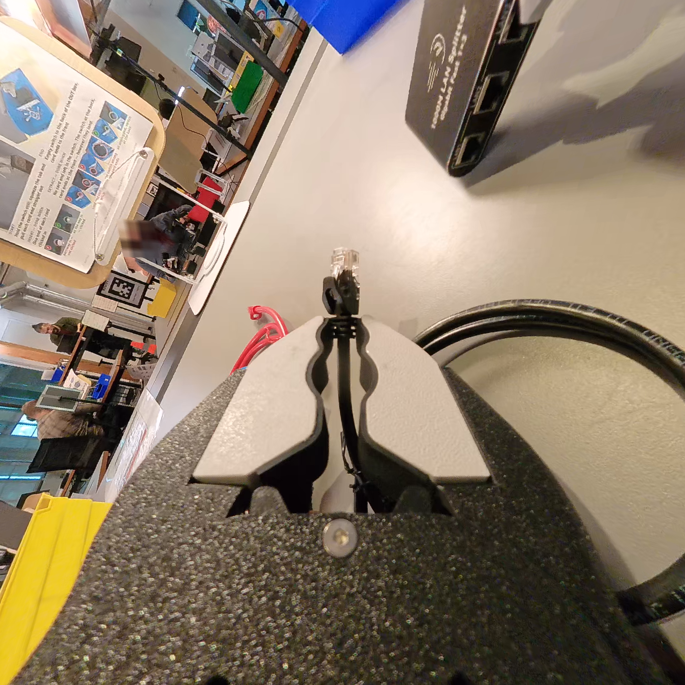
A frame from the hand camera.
Let me know the depth of the surface at x=516, y=268. Round it. Tell me briefly.
The surface at x=516, y=268 sits about 12 cm away.
For the log: distance between the surface at x=47, y=406 and the surface at x=238, y=279? Round it. Tell me briefly.
My estimate is 388 cm.
Give me the direct distance from the surface at x=331, y=179 to the surface at x=422, y=31. Round it. Tell me briefly.
Around 16 cm, point to point.
What's the range from the camera to the surface at x=422, y=31? Round it. Tell me briefly.
14 cm or so.
Camera distance of the surface at x=47, y=406? Round it. Tell me briefly.
293 cm from the camera.
